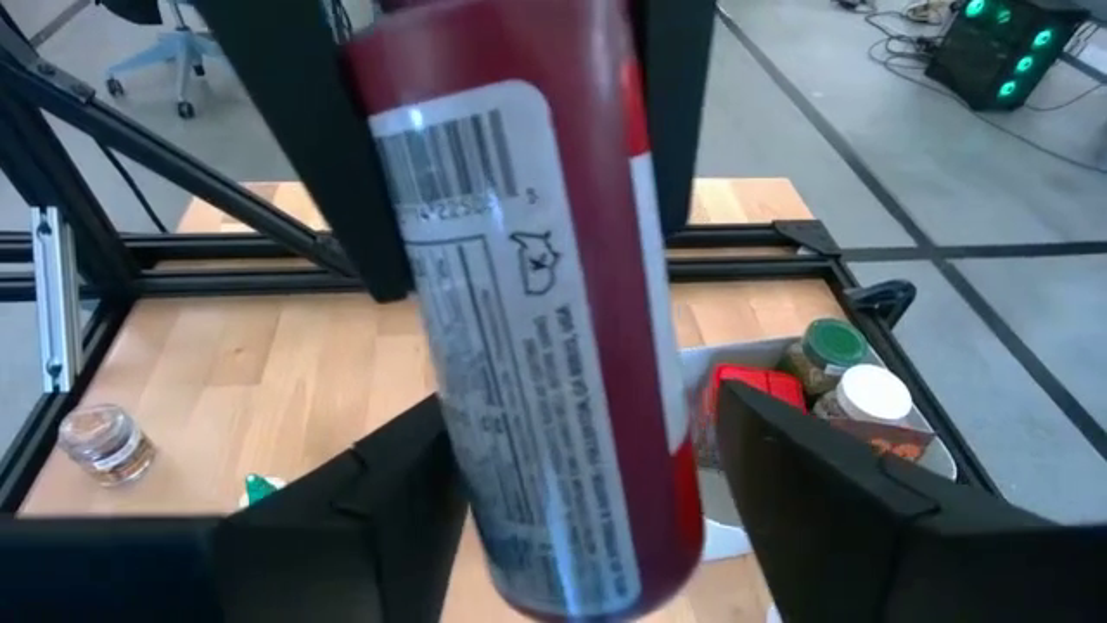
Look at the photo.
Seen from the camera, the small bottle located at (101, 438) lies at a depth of 38.6 cm.
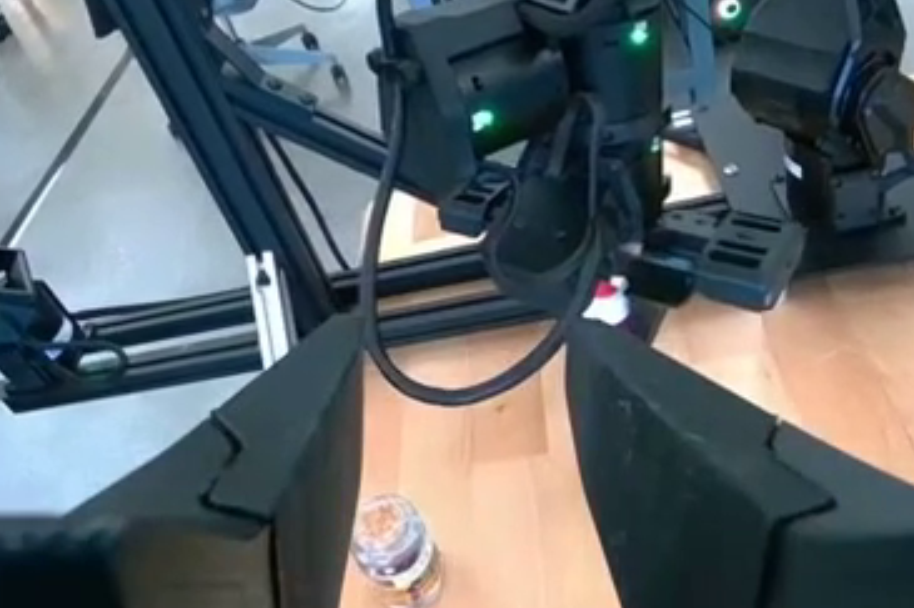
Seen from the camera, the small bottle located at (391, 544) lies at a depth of 40.9 cm.
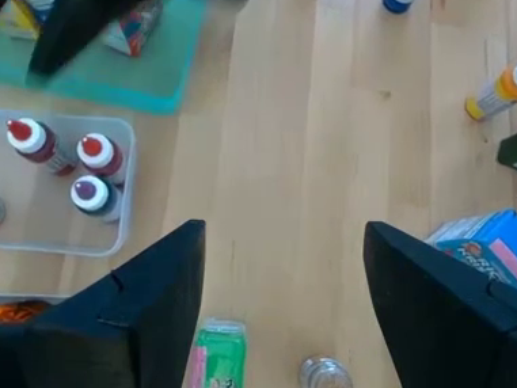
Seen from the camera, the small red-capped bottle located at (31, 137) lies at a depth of 37.2 cm.
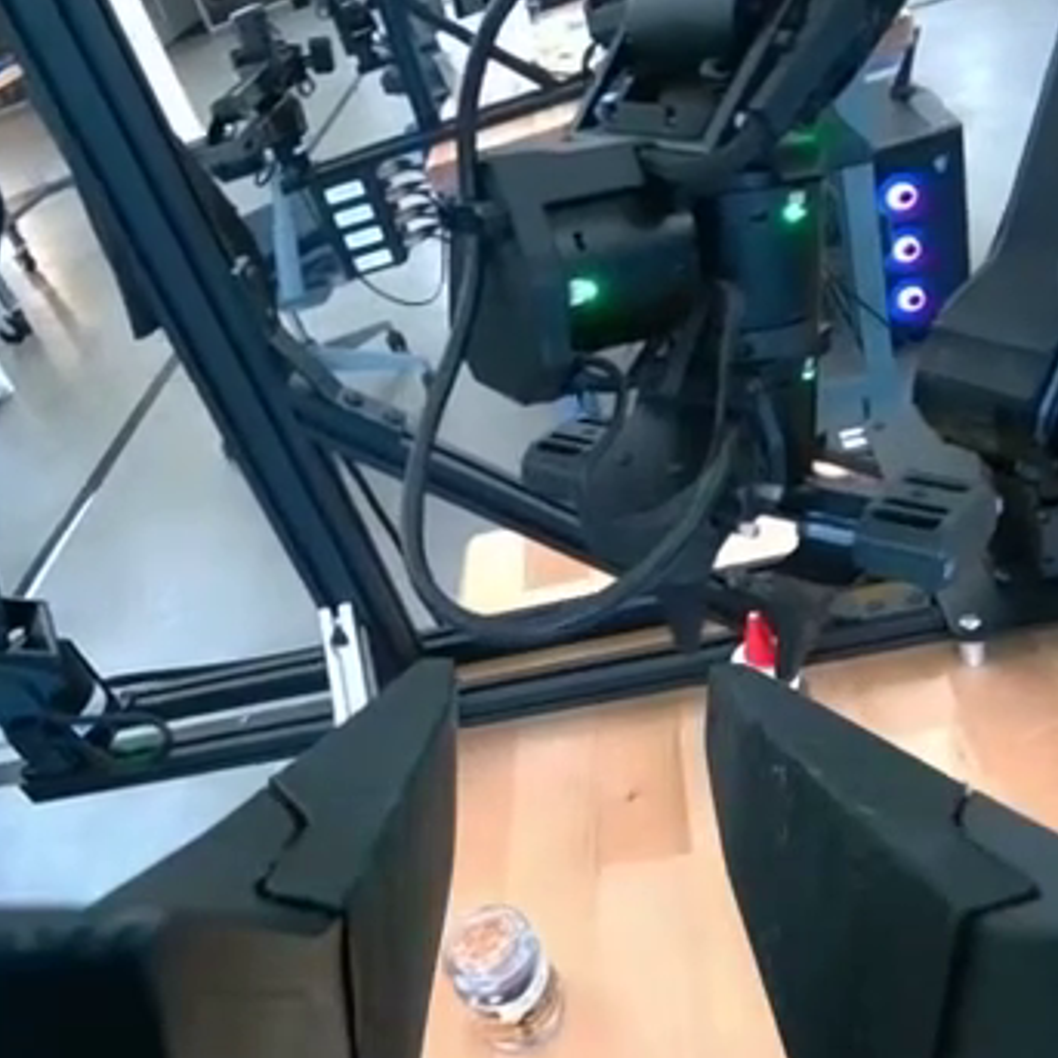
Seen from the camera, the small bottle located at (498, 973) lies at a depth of 40.8 cm.
